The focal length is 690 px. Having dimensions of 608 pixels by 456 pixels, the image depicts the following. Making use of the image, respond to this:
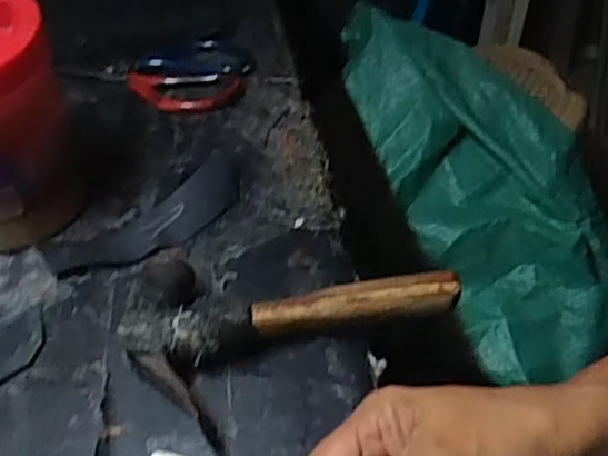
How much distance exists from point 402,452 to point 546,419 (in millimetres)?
56

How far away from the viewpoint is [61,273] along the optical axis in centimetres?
45.4

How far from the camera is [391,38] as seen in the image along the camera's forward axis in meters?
1.016

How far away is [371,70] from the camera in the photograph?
1.016 m

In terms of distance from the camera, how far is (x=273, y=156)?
532 millimetres

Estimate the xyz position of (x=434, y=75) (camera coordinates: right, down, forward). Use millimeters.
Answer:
(185, -215, 998)

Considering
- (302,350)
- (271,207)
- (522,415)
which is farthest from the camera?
(271,207)

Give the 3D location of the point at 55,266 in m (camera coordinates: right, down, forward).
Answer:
(-0.163, 0.026, 0.457)

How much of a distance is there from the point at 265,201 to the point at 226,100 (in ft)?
0.440

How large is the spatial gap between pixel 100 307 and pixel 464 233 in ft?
2.161

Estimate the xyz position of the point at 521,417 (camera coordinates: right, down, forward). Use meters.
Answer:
(0.083, 0.073, 0.262)

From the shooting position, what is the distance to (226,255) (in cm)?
45.7

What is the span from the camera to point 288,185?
0.506 meters

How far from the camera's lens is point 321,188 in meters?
0.499

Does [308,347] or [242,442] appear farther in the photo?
[308,347]

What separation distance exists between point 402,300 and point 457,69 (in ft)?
2.277

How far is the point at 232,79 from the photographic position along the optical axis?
0.603 m

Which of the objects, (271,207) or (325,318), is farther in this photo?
(271,207)

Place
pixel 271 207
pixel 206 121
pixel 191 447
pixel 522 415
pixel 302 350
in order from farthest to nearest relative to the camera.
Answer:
pixel 206 121 > pixel 271 207 > pixel 302 350 > pixel 191 447 > pixel 522 415

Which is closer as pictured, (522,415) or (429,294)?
(522,415)

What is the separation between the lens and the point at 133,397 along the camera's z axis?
380 millimetres

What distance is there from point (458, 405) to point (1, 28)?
363 mm

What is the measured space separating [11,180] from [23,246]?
0.179 feet
